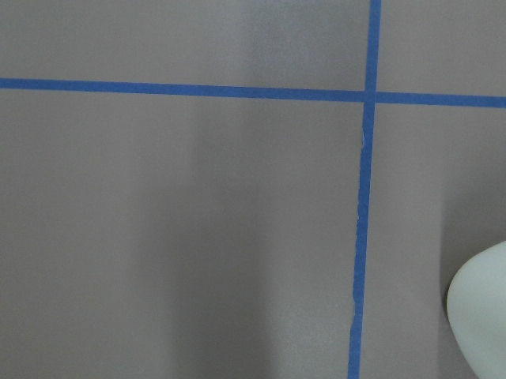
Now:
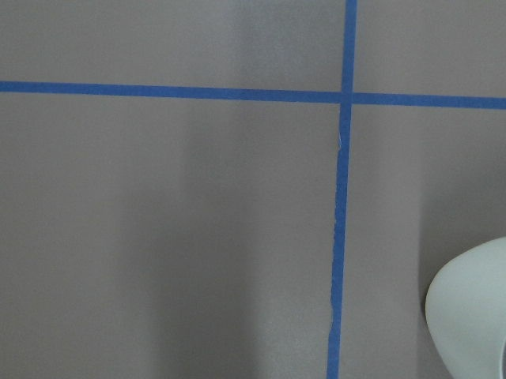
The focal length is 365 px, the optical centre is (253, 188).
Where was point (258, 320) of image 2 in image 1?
[281, 312]
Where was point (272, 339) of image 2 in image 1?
[294, 331]
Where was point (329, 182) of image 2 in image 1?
[352, 179]
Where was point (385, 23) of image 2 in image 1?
[409, 23]
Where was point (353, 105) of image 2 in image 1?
[376, 104]
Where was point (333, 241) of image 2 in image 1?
[355, 236]
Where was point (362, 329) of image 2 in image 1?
[383, 323]
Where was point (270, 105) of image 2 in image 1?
[295, 103]
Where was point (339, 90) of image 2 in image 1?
[363, 89]
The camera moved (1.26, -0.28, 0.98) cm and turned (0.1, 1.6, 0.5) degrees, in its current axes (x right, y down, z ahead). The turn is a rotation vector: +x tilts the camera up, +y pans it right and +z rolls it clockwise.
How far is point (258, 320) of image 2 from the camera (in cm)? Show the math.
Same point in image 1: (281, 312)
Lens distortion: small
Without the rotation = (281, 312) rotated by (-0.1, -1.6, -0.5) degrees = (272, 312)
Shift in x = 272 − 258 = 14 px
Pixels from centre = 272 − 253 = 19 px
Depth = (focal length × move right − pixels from centre × move ahead) / shift = (365 × 1.26 − 19 × 0.98) / 14 = (459.9 − 18.62) / 14 = 441.28 / 14 = 31.5 cm
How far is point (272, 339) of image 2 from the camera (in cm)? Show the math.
Same point in image 1: (294, 331)
Lens distortion: small
Without the rotation = (294, 331) rotated by (-0.1, -1.6, -0.5) degrees = (285, 331)
Shift in x = 285 − 272 = 13 px
Pixels from centre = 285 − 253 = 32 px
Depth = (focal length × move right − pixels from centre × move ahead) / shift = (365 × 1.26 − 32 × 0.98) / 13 = (459.9 − 31.36) / 13 = 428.54 / 13 = 33.0 cm
